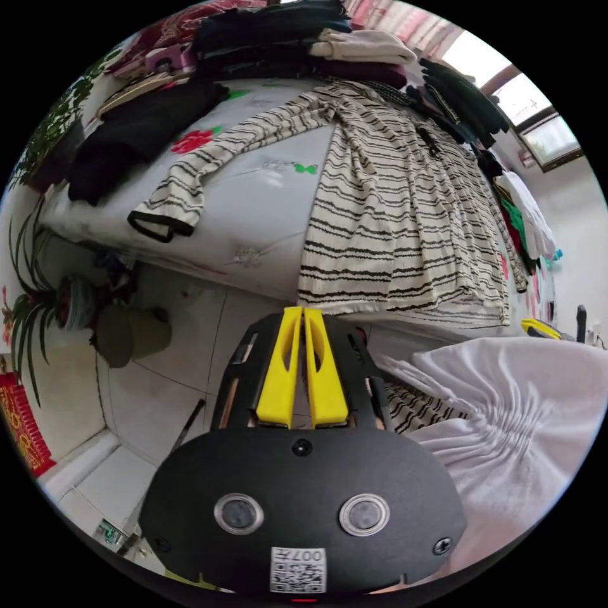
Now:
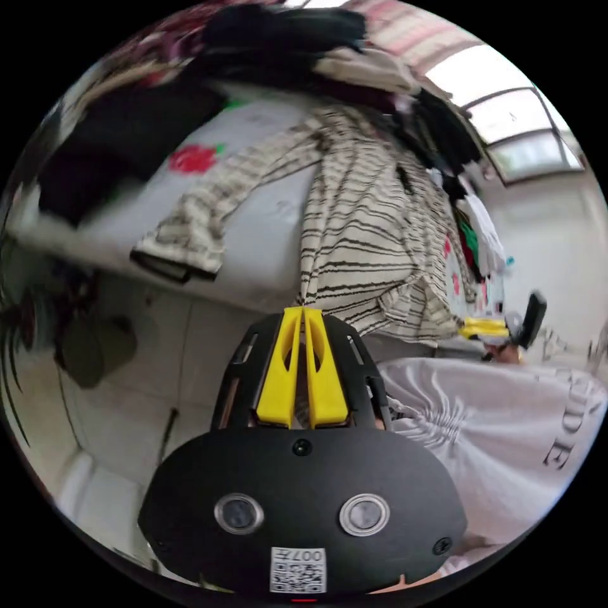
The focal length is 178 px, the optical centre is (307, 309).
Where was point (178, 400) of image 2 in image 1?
[206, 390]
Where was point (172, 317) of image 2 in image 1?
[206, 309]
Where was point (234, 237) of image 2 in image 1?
[215, 193]
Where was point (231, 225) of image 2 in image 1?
[214, 185]
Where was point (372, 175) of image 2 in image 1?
[379, 133]
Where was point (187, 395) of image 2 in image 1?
[214, 385]
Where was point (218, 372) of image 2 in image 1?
hidden
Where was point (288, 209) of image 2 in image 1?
[276, 165]
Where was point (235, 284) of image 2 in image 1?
[215, 239]
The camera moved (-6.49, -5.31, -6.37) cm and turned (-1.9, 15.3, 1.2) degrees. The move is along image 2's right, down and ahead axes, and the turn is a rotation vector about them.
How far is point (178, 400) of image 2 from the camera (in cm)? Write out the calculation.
Match in image 1: (206, 390)
Lens distortion: too large to triangulate
Estimated depth ≈ 70.9 cm
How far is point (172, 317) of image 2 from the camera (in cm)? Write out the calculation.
Match in image 1: (206, 309)
Lens distortion: too large to triangulate
Estimated depth ≈ 75.4 cm
